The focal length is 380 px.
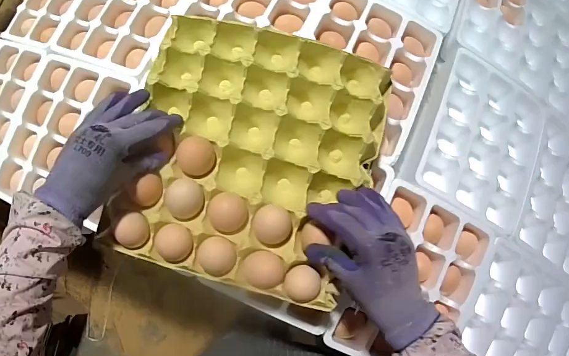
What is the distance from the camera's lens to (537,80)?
1.768 feet

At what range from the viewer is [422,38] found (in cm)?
56.1

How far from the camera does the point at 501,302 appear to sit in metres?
0.489

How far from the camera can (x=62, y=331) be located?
1.115 metres

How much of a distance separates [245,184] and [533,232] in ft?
1.496

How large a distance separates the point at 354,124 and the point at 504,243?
0.291m

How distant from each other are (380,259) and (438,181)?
0.291m

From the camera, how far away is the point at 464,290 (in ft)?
1.616

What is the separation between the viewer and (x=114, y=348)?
1243 millimetres

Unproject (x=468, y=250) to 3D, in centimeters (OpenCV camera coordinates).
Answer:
(28.8, 9.9, 53.3)

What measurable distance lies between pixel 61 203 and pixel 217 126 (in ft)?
0.688

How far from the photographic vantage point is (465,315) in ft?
1.573

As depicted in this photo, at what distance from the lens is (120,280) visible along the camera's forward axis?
1276 millimetres

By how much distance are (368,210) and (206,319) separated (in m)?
1.032

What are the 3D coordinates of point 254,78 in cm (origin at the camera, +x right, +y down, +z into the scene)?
(-3.2, -11.7, 43.3)

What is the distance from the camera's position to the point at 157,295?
1.253 m

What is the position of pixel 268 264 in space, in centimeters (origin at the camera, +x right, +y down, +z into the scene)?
(-1.7, 9.0, 39.2)
